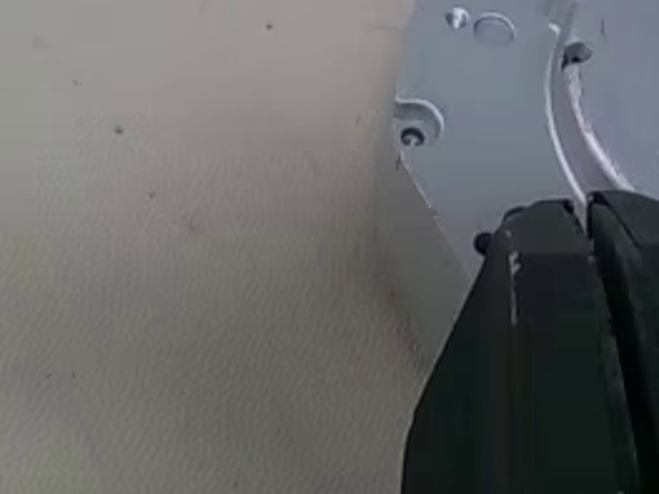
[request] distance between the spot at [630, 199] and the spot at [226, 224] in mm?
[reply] 61
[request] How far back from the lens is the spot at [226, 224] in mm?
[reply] 142
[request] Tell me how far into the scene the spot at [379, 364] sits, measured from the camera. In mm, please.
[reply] 137
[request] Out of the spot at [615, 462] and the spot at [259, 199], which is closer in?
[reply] spot at [615, 462]
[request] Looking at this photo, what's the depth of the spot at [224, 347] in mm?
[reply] 134
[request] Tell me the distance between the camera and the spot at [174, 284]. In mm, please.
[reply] 137
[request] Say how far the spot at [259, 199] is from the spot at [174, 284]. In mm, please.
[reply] 17
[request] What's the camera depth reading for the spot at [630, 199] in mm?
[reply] 101
